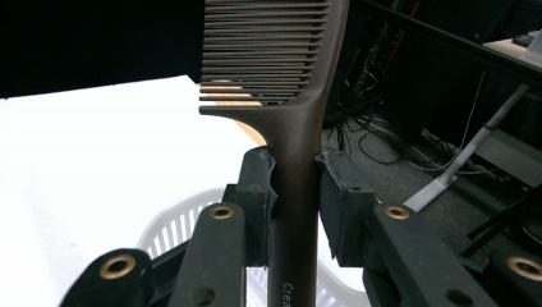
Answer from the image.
Which would the camera see as farther away: the spot at pixel (460, 141) or the spot at pixel (357, 110)? Use a full sentence.
=> Of the spot at pixel (460, 141) and the spot at pixel (357, 110), the more distant from the viewpoint is the spot at pixel (357, 110).
In this picture, how far from the camera is the spot at pixel (361, 189) (metres)? Use a full sentence.
=> The spot at pixel (361, 189) lies at roughly 0.07 metres from the camera.
what is distance of the spot at pixel (430, 161) to the camera
(in metres) Use a full sentence.
=> From where the picture was taken, the spot at pixel (430, 161) is about 1.57 metres away.
quick q: the spot at pixel (96, 164) under 0.55 metres from the cam? Return a boolean.
=> True
the spot at pixel (226, 78) further than 0.2 metres from cam
Return a boolean.
=> False
